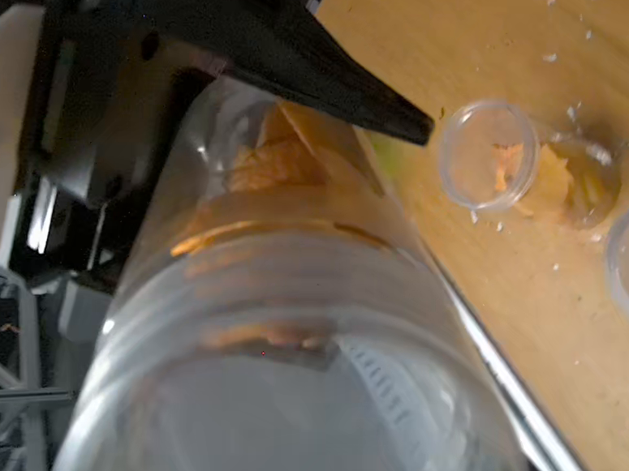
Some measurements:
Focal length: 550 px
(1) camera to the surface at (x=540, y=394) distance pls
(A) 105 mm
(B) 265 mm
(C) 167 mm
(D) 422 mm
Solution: D
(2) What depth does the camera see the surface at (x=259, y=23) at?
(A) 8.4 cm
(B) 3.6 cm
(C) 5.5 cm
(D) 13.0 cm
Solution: D
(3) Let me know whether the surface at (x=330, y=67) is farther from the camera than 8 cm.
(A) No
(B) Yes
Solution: B
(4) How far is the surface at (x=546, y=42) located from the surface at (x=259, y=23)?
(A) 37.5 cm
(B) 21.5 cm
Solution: A
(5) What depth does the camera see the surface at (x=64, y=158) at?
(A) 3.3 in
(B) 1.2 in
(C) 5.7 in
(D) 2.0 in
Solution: C
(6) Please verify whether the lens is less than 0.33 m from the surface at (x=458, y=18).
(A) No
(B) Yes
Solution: A
